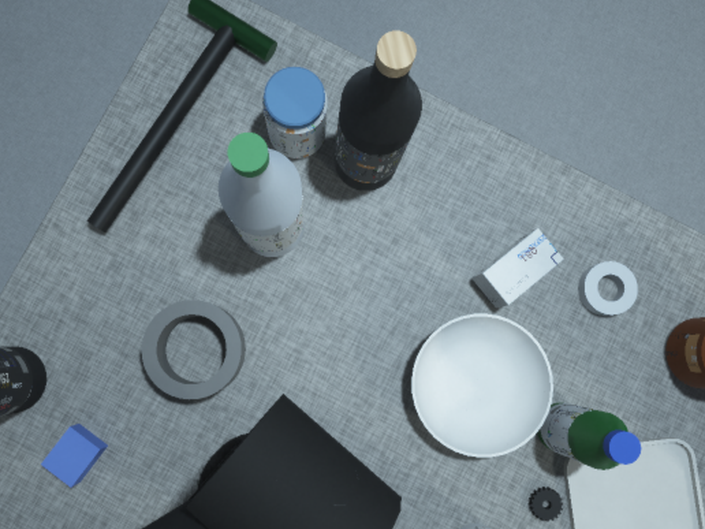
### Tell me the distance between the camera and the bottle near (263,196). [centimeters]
57.0 cm.

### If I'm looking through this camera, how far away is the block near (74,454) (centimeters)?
72.6 cm.

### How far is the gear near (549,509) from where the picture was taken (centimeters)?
76.9 cm.

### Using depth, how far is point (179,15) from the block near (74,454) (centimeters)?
52.8 cm.

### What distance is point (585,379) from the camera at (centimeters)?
80.0 cm.

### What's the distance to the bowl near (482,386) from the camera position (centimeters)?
78.8 cm.

